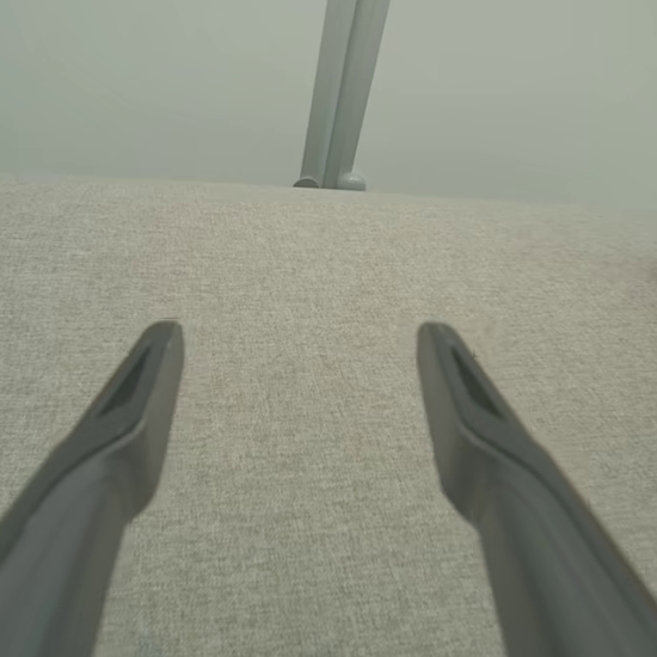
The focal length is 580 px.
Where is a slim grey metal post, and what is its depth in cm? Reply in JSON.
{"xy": [348, 49], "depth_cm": 66.6}
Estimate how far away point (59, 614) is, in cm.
6.2
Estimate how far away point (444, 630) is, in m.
0.164
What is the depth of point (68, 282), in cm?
26.6
